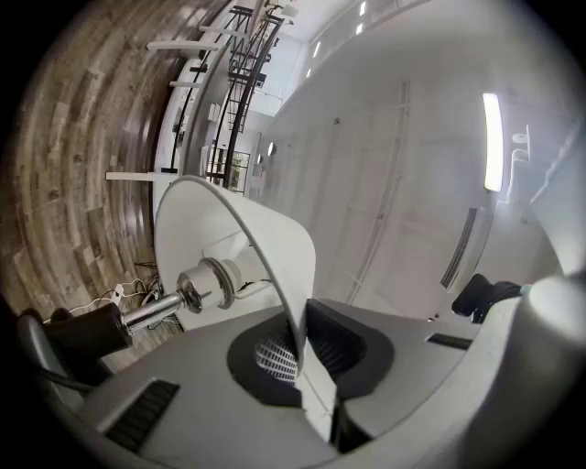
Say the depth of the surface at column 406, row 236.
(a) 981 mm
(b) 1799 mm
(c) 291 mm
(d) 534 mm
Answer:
(b)
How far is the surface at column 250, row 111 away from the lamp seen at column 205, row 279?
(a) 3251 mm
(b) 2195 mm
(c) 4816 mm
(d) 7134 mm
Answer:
(d)
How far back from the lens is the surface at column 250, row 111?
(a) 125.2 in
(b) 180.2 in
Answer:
(b)
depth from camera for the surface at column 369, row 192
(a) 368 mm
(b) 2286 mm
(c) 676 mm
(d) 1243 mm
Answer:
(b)
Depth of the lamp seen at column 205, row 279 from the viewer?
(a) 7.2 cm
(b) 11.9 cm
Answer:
(b)
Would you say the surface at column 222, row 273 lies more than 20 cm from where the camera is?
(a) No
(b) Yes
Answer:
(a)
